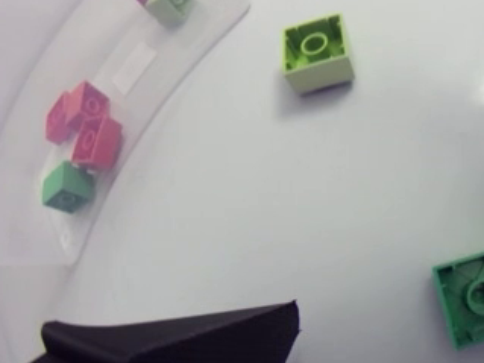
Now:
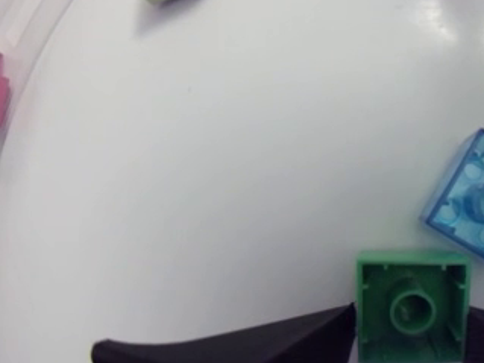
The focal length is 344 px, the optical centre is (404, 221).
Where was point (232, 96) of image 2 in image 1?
[379, 189]
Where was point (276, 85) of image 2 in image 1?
[417, 185]
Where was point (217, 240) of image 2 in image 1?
[360, 308]
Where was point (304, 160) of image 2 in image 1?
[441, 248]
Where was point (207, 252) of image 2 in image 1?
[348, 317]
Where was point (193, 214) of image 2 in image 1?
[338, 284]
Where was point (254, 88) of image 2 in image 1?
[398, 185]
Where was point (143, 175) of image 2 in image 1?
[288, 245]
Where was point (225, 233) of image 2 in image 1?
[368, 302]
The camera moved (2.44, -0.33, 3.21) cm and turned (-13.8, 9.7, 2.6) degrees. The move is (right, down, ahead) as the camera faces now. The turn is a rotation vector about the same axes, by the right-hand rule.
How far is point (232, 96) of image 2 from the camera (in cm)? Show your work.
In image 1: (379, 189)
Lens distortion: too large to triangulate
Depth by eye ≈ 10.7 cm
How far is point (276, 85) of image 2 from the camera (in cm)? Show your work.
In image 1: (417, 185)
Lens distortion: too large to triangulate
Depth by eye ≈ 10.8 cm
